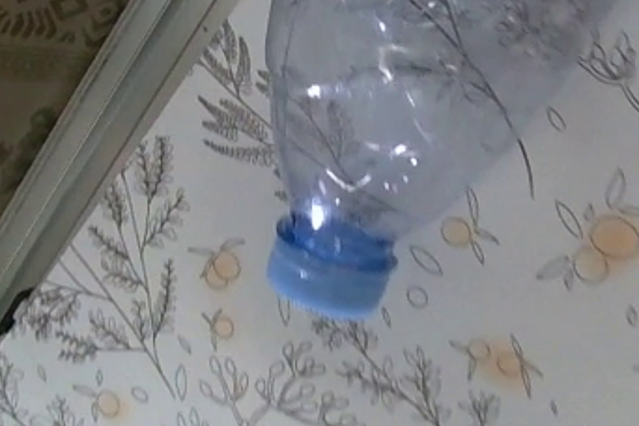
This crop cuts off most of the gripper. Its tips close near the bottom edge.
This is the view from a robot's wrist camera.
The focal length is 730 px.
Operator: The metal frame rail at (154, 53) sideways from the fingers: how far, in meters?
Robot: left: 0.06 m
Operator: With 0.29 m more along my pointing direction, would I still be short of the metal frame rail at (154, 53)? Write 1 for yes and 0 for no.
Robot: 0
